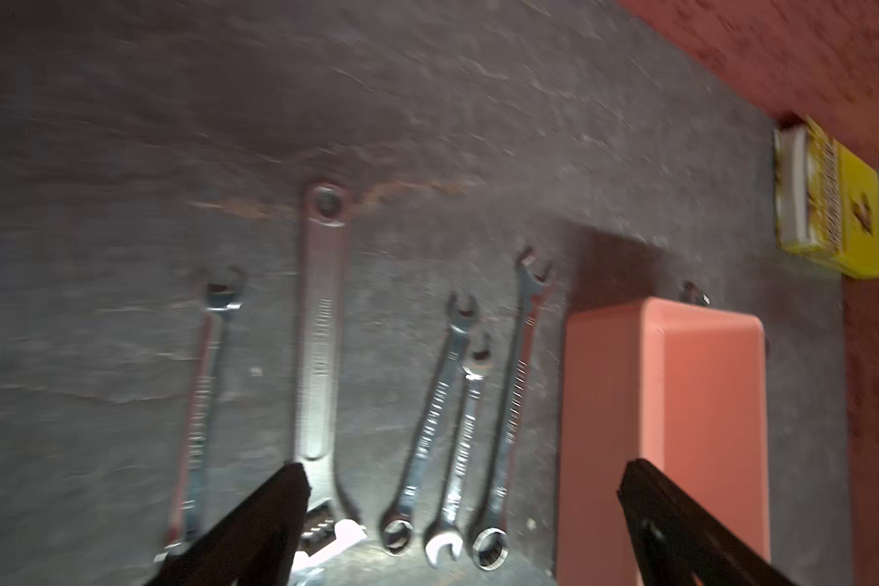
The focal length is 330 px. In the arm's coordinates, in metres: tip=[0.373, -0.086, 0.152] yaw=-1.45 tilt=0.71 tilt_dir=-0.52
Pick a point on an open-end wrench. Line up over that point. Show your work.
Open-end wrench: pixel (441, 535)
Going straight down, the gripper lands at: (370, 387)
Error right in the picture ≈ 0.048 m
Error up in the picture ≈ -0.099 m
Picture right, in the arm's axes = (cos(yaw), sin(yaw)) = (cos(-1.45), sin(-1.45)) = (0.121, -0.993)
Picture up, in the arm's axes = (-sin(yaw), cos(yaw)) = (0.993, 0.121)
Move = error right × picture right + error up × picture up = 0.048 × (0.121, -0.993) + (-0.099) × (0.993, 0.121) = (-0.092, -0.060) m
Target = tip + move = (0.373, -0.086) + (-0.092, -0.060) = (0.281, -0.146) m
Distance to move = √((-0.092)² + (-0.060)²) = 0.110 m
Lined up before moving (within 0.02 m)? 0.110 ≥ 0.02, so no
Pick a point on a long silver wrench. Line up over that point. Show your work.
Long silver wrench: pixel (333, 532)
Going straight down, the gripper lands at: (370, 387)
Error right in the picture ≈ -0.023 m
Error up in the picture ≈ -0.074 m
Picture right, in the arm's axes = (cos(yaw), sin(yaw)) = (cos(-1.45), sin(-1.45)) = (0.121, -0.993)
Picture up, in the arm's axes = (-sin(yaw), cos(yaw)) = (0.993, 0.121)
Move = error right × picture right + error up × picture up = -0.023 × (0.121, -0.993) + (-0.074) × (0.993, 0.121) = (-0.076, 0.014) m
Target = tip + move = (0.373, -0.086) + (-0.076, 0.014) = (0.297, -0.072) m
Distance to move = √((-0.076)² + 0.014²) = 0.077 m
Lined up before moving (within 0.02 m)? 0.077 ≥ 0.02, so no
